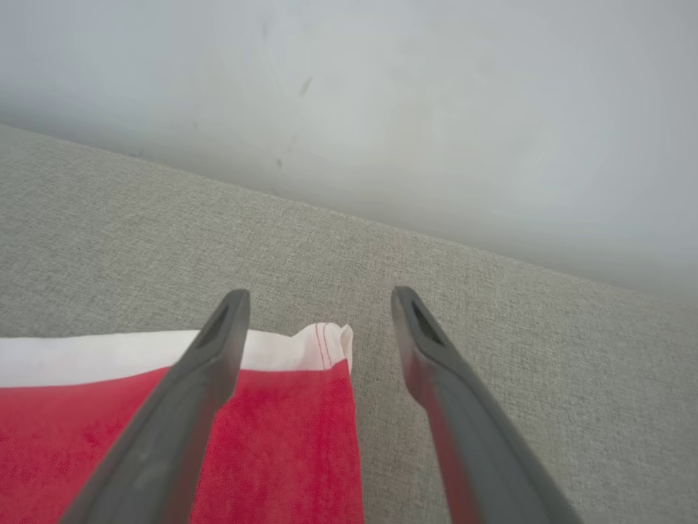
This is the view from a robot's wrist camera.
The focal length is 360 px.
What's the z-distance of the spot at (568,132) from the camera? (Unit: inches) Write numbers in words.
eleven inches
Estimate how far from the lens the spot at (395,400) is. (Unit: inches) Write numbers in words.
six inches
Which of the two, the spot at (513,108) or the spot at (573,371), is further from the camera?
the spot at (513,108)
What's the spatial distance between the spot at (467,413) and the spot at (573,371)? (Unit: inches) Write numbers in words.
six inches
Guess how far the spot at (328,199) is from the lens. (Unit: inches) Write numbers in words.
fifteen inches
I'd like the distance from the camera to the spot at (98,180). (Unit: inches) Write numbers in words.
nine inches
